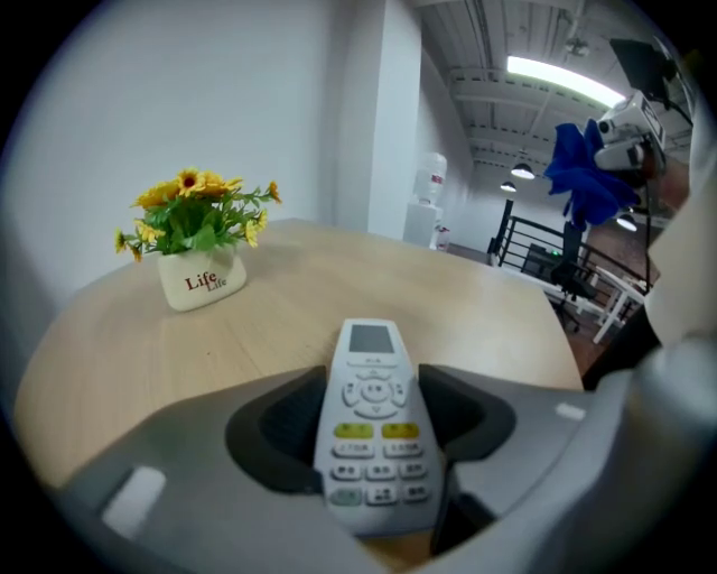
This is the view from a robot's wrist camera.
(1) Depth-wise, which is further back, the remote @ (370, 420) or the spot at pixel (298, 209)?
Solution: The spot at pixel (298, 209).
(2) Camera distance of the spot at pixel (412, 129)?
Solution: 87.6 centimetres.
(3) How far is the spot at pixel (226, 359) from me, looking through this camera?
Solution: 12.7 centimetres.
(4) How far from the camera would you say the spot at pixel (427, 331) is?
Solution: 18.6 centimetres.
